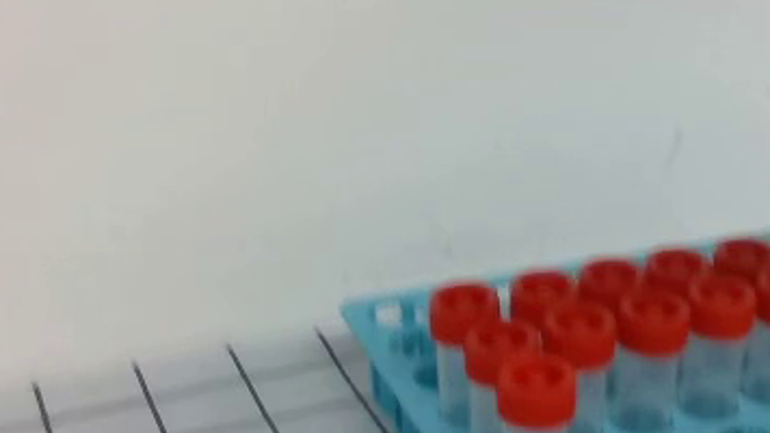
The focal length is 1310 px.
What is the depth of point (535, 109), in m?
0.718
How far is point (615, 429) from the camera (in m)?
0.539
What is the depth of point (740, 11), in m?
0.751
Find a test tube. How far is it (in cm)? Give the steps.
Pixel: (459, 308)
Opposite edges: (463, 282), (463, 423)
Apparent size = 423 - 282 = 141 px
Actual size ≈ 5.8 cm
Depth = focal length * actual size / apparent size = 1310 * 5.8 / 141 = 53.9 cm
